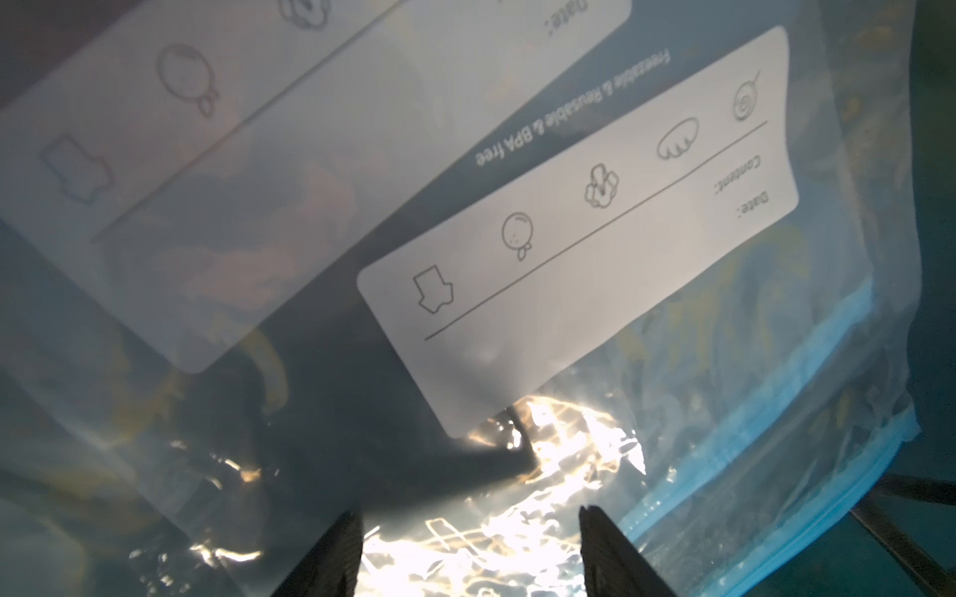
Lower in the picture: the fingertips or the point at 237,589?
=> The point at 237,589.
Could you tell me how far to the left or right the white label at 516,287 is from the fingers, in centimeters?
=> Right: 1.2 cm.
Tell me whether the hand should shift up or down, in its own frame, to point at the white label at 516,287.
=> Up.
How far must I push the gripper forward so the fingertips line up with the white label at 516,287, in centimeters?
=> About 2.2 cm.
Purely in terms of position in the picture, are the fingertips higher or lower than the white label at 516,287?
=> Lower.
